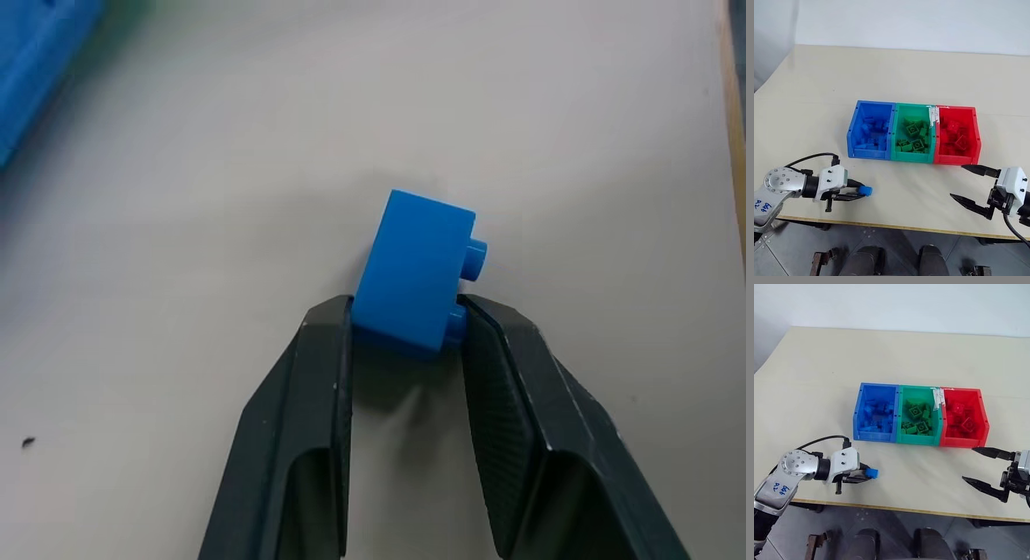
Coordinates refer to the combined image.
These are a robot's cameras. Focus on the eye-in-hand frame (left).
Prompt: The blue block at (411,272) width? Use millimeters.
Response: 18 millimeters

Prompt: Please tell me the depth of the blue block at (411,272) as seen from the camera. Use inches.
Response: 3.6 inches

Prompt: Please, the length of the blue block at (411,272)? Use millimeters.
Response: 32 millimeters

